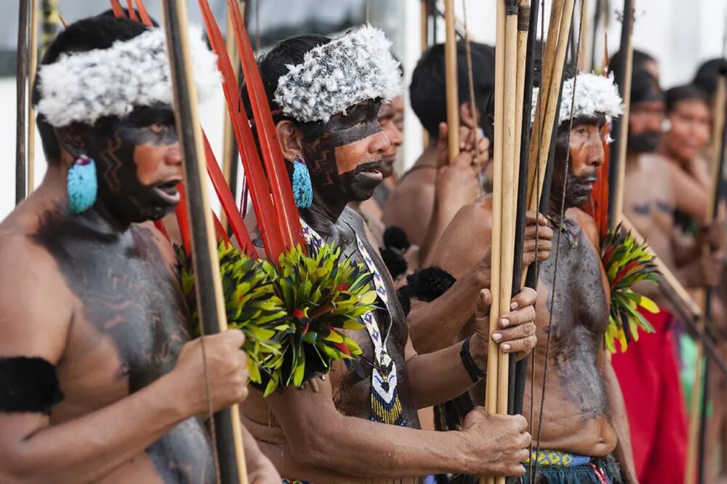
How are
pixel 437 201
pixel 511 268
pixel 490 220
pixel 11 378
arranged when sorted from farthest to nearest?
pixel 437 201
pixel 490 220
pixel 511 268
pixel 11 378

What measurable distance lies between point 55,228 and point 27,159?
2.03 metres

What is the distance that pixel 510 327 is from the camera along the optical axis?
19.1 ft

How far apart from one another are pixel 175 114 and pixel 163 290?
54 centimetres

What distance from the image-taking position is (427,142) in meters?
11.4

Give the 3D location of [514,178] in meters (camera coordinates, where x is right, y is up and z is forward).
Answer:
(0.35, 0.15, 5.71)

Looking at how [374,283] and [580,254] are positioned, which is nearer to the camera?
[374,283]

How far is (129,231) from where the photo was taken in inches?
182

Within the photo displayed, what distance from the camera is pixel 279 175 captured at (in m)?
6.01

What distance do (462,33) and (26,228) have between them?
9779 millimetres

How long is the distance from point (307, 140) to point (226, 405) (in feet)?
6.66

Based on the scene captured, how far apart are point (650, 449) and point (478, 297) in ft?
19.9

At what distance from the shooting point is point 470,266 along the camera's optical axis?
725 centimetres

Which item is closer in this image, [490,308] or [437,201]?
[490,308]

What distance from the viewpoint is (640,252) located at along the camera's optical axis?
25.6 ft

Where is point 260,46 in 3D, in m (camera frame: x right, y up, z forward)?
(-0.64, 1.22, 15.42)

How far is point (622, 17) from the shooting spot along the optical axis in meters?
8.43

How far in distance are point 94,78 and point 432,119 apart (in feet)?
20.8

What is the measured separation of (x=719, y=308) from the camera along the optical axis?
1514 centimetres

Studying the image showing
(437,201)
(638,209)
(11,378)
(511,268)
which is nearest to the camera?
(11,378)

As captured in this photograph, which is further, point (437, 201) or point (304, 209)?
point (437, 201)

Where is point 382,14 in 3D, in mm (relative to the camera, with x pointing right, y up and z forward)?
(124, 1513, 16441)

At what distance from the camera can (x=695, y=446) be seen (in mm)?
11182
